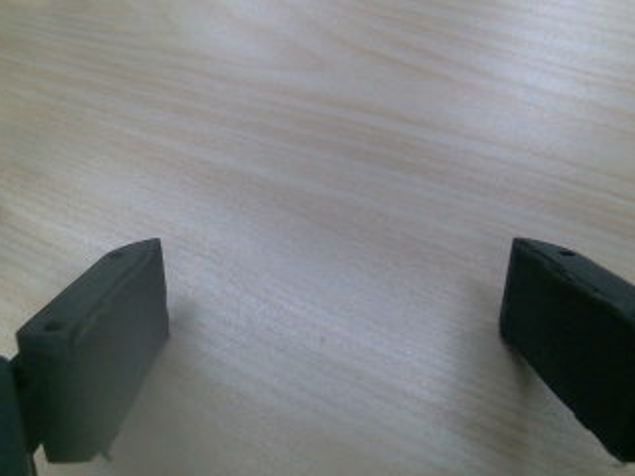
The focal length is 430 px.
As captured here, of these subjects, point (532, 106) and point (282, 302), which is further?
point (532, 106)

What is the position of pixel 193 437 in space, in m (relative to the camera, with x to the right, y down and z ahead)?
(-0.028, 0.045, 0.095)

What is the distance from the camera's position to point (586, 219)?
0.13 meters

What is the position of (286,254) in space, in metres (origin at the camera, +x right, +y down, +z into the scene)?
(-0.009, 0.005, 0.118)

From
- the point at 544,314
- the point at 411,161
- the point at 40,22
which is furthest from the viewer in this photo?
the point at 40,22

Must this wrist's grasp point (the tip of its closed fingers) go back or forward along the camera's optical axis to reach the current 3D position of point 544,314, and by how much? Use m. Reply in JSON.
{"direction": "back", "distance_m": 0.032}

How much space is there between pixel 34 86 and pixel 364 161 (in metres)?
0.12

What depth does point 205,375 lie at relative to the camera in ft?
0.33

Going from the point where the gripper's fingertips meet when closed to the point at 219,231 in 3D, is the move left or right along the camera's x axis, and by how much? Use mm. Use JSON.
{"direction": "left", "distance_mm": 31}

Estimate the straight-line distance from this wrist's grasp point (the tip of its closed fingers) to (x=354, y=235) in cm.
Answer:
1.3

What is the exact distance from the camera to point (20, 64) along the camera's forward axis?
14.9 cm

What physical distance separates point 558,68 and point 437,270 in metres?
0.10

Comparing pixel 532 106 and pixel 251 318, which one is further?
pixel 532 106

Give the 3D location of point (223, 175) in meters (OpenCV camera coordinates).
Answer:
(-0.029, -0.019, 0.129)

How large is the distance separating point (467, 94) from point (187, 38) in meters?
0.10

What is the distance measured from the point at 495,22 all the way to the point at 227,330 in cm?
15.3

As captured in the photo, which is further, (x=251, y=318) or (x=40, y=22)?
(x=40, y=22)

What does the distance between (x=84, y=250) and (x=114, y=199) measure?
0.058ft

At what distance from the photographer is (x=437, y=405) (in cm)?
10.1

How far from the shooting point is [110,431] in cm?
6.8

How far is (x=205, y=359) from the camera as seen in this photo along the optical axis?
4.07 inches

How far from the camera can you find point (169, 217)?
12.2 cm

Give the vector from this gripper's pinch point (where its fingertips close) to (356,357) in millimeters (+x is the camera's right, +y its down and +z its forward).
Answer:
(6, 23, -7)

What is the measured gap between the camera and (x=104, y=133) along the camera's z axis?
13.5 centimetres

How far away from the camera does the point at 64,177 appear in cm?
12.6

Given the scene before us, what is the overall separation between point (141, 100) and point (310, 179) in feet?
0.21

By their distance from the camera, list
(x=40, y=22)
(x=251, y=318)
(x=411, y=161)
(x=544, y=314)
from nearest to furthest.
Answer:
(x=544, y=314), (x=251, y=318), (x=411, y=161), (x=40, y=22)
